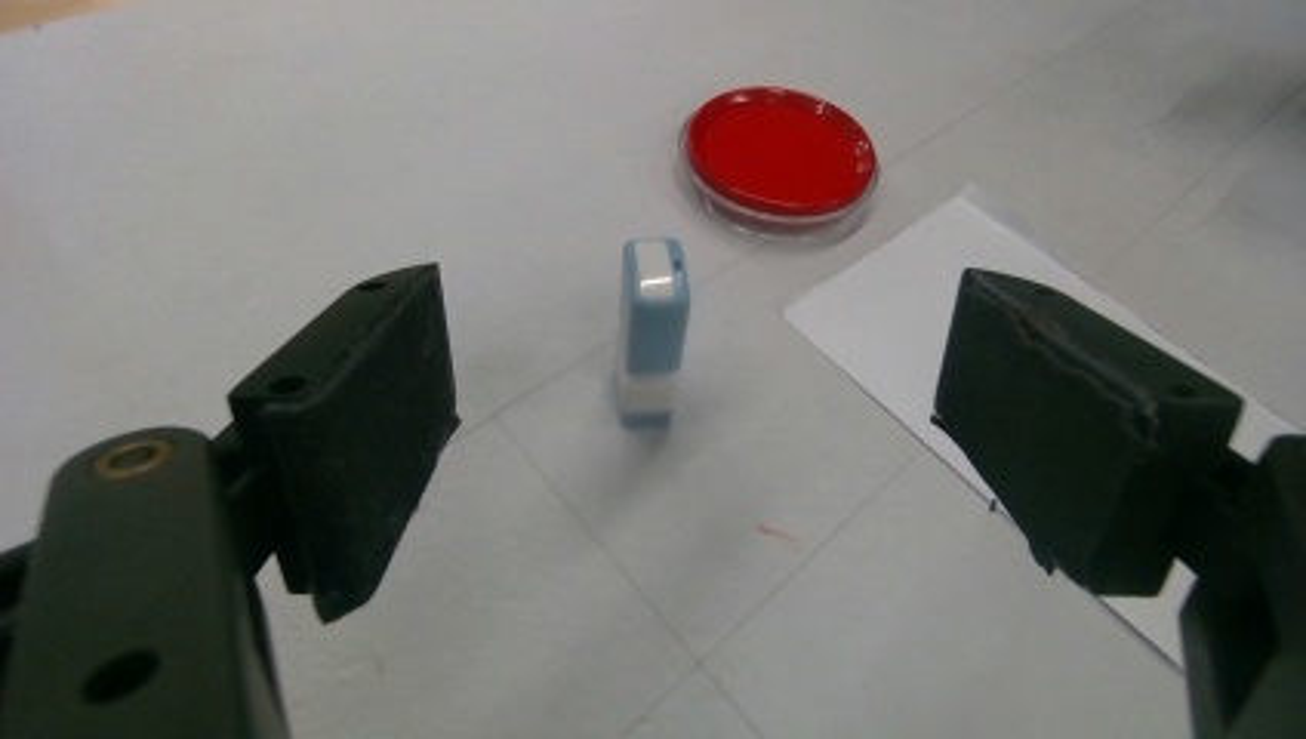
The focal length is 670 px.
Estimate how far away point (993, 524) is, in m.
0.194
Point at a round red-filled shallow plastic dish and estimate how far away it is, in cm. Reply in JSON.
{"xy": [780, 164], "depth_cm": 25.9}
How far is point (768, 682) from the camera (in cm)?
16.6
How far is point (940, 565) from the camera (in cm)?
18.7
